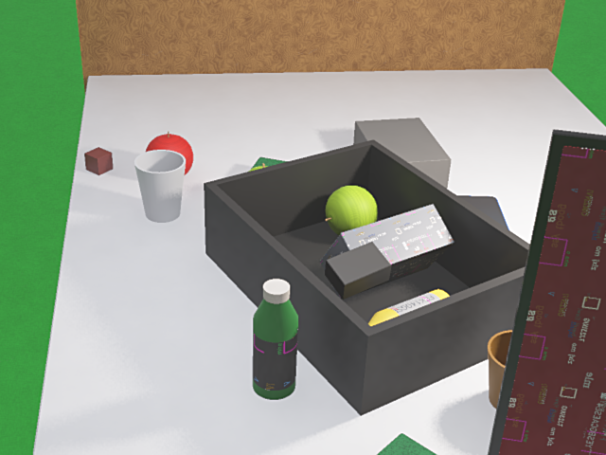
- the surface at column 493, row 277 depth: 4.0 feet.
- depth reading for the cup at column 161, row 185: 4.4 feet.
- 3D distance between the cup at column 161, row 185 and the cube at column 98, row 161: 0.7 feet.
- which nearer the cube at column 98, row 161 or the bottle at column 275, row 342: The bottle.
- the surface at column 467, row 261 distance from the box at column 400, row 241: 0.4 feet.
- camera-to-surface at column 169, row 141 distance: 4.9 feet.
